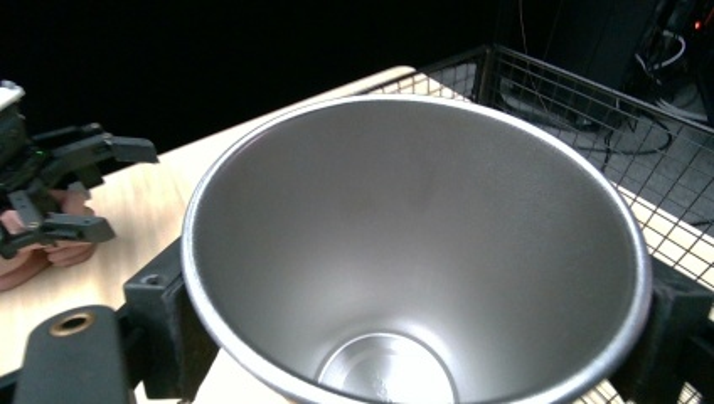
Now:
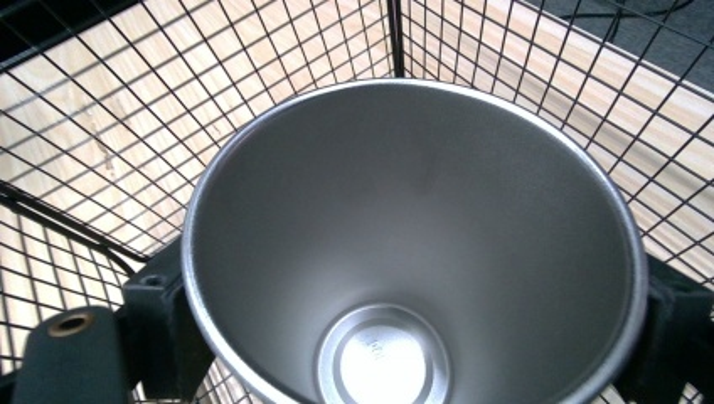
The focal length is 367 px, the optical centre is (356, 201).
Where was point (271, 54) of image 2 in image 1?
hidden
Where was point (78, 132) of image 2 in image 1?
hidden
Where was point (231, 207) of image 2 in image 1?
on the gripper
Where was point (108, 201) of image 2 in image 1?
hidden
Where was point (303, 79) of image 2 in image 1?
hidden
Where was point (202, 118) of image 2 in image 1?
hidden
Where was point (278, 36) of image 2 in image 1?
hidden
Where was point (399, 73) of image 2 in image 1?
hidden
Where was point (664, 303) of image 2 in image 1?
on the gripper
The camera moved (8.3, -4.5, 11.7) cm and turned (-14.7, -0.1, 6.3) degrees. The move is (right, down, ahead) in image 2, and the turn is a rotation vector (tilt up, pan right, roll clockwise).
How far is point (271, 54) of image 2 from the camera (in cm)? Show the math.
In image 1: hidden, so can't triangulate
Depth by eye ≈ 30.9 cm
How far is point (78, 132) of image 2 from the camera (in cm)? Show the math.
In image 1: hidden, so can't triangulate
Depth by eye ≈ 30.0 cm
